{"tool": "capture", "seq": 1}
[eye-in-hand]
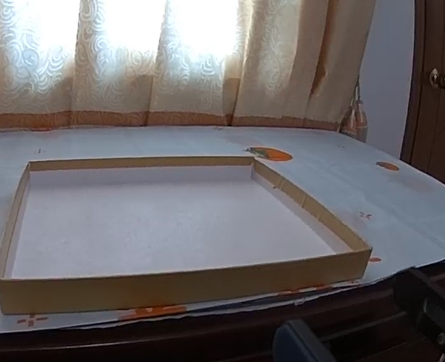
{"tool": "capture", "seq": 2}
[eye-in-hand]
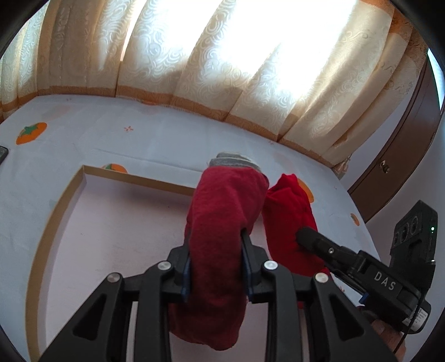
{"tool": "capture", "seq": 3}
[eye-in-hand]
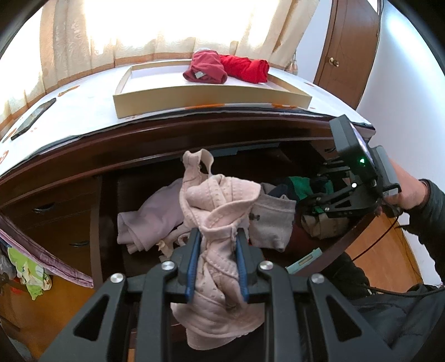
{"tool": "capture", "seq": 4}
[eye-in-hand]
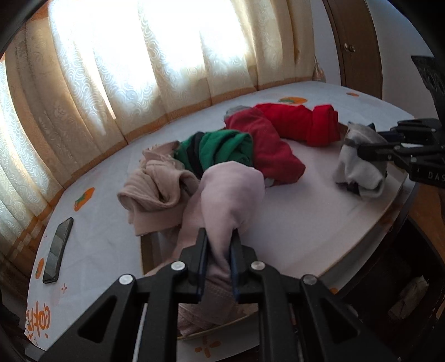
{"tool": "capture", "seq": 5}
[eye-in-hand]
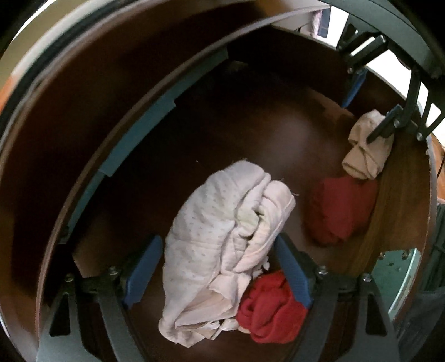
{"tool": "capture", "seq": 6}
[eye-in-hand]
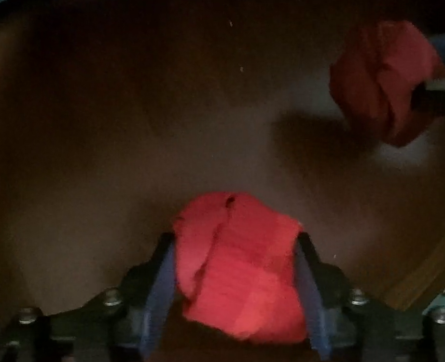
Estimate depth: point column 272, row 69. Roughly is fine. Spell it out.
Six inches
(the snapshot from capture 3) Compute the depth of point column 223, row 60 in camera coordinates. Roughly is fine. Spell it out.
Twelve inches
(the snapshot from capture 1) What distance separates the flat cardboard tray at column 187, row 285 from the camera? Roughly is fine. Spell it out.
Ten inches
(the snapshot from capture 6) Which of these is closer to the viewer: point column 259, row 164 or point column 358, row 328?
Point column 358, row 328
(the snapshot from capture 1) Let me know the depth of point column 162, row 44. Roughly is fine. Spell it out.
Twenty-six inches
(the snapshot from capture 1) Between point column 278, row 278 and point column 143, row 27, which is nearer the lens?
Point column 278, row 278
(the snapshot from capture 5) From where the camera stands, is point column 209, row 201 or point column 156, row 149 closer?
Point column 209, row 201
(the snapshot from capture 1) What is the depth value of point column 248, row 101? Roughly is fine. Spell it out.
Thirty inches
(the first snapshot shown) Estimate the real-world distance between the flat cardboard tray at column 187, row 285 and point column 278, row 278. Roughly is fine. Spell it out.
Three inches
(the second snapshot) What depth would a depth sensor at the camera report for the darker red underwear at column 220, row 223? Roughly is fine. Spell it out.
Four inches
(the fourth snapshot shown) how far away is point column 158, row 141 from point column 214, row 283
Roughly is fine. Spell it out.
Sixteen inches
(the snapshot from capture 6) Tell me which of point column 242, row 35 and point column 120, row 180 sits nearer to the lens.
Point column 120, row 180
